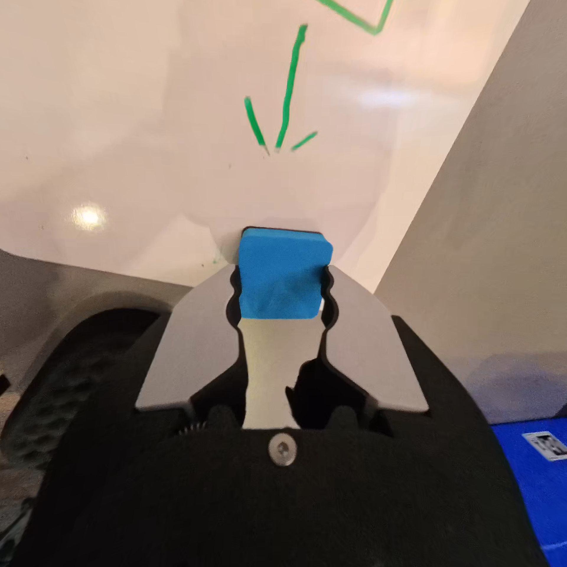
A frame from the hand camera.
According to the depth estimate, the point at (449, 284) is 0.18 m from the camera.
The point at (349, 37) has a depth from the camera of 0.10 m.
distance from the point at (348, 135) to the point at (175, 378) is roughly 0.13 m
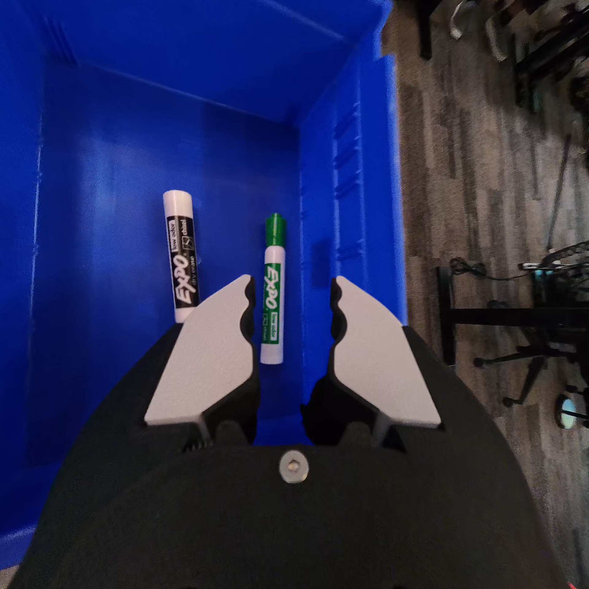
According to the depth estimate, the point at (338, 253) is 0.18 m from the camera.
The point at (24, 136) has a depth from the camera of 0.14 m.
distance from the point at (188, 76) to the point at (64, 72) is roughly 0.08 m
